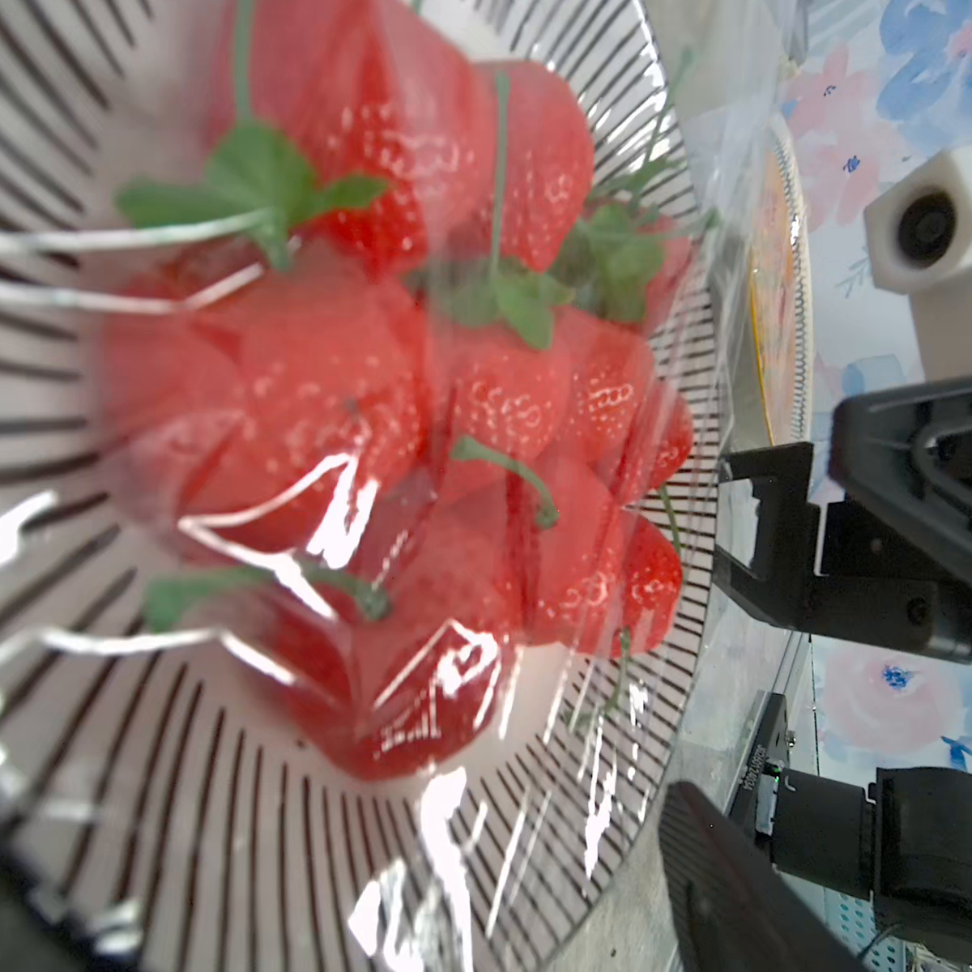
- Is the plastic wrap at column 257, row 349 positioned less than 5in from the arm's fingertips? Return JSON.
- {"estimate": true}
